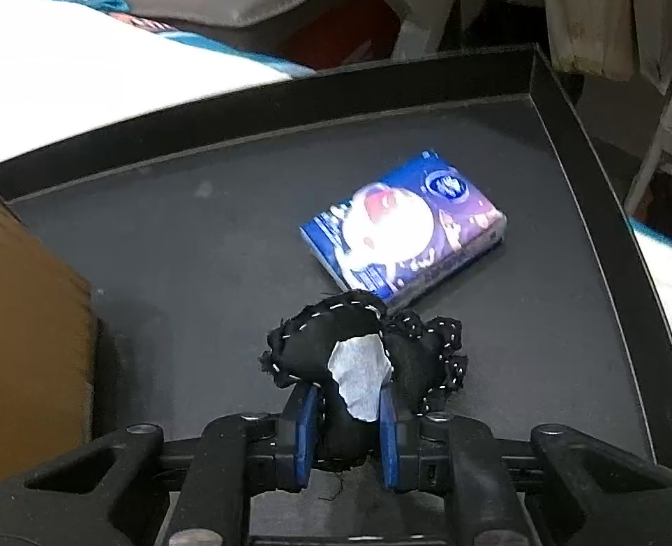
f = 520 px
Q: Depth check: which is nearer the camera, pixel (35, 373) or pixel (53, 503)?
A: pixel (53, 503)
Q: Depth check: which is nearer the camera, pixel (540, 186) or pixel (95, 187)?
A: pixel (540, 186)
Q: Depth check: which is nearer the camera, pixel (390, 76) or pixel (430, 251)?
A: pixel (430, 251)
Q: distance camera pixel (415, 229)
I need it in centimeters. No need to be exact.
A: 20 centimeters
Q: distance pixel (540, 186) and pixel (95, 187)
I need it in centimeters. No need to be exact.
A: 24 centimeters
